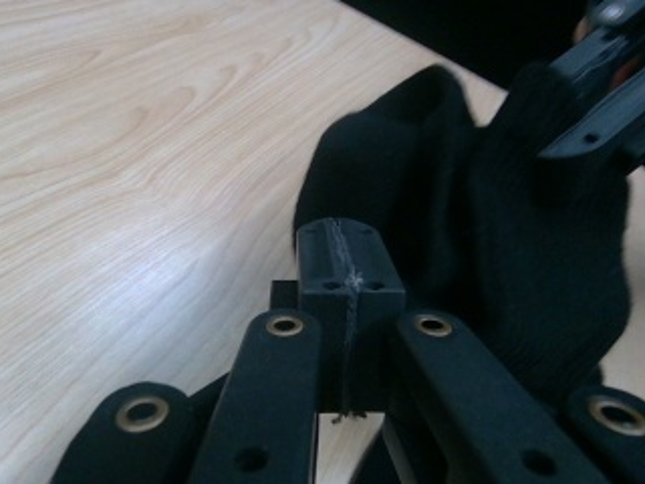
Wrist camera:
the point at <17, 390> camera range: 0.14 meters
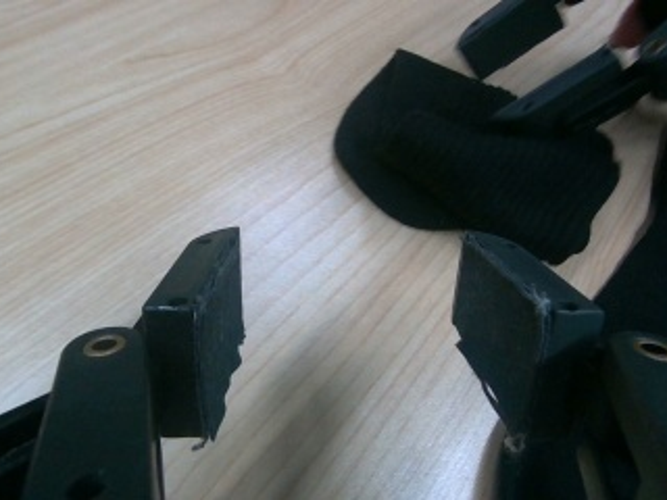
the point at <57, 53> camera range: 0.19 meters
